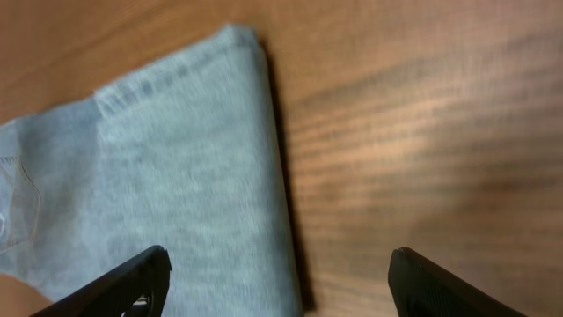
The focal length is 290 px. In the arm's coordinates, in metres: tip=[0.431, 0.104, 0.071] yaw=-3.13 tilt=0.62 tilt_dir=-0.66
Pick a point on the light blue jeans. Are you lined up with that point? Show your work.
Light blue jeans: at (147, 159)
Spot straight below the gripper: (348, 210)
Offset right in the image ≈ -0.149 m
Offset up in the image ≈ 0.027 m
Image right, in the arm's axes = (cos(yaw), sin(yaw)) = (cos(-3.13), sin(-3.13)) = (-1.000, -0.012)
Image up, in the arm's axes = (-sin(yaw), cos(yaw)) = (0.012, -1.000)
Move = offset right * image right + offset up * image up = -0.149 * (-1.000, -0.012) + 0.027 * (0.012, -1.000) = (0.149, -0.025) m
Target = tip + move = (0.431, 0.104) + (0.149, -0.025) = (0.580, 0.079) m
Distance to move = sqrt(0.149^2 + (-0.025)^2) = 0.151 m
Lined up (within 0.02 m)? 0.151 >= 0.02, so no
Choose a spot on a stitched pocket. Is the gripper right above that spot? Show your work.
Stitched pocket: at (18, 190)
Spot straight below the gripper: (348, 210)
Offset right in the image ≈ -0.442 m
Offset up in the image ≈ -0.026 m (measured in the arm's xy plane; from this camera angle, the point appears above the landing spot)
Image right, in the arm's axes = (cos(yaw), sin(yaw)) = (cos(-3.13), sin(-3.13)) = (-1.000, -0.012)
Image up, in the arm's axes = (-sin(yaw), cos(yaw)) = (0.012, -1.000)
Move = offset right * image right + offset up * image up = -0.442 * (-1.000, -0.012) + (-0.026) * (0.012, -1.000) = (0.442, 0.031) m
Target = tip + move = (0.431, 0.104) + (0.442, 0.031) = (0.873, 0.135) m
Distance to move = sqrt(0.442^2 + 0.031^2) = 0.443 m
Lined up (within 0.02 m)? 0.443 >= 0.02, so no
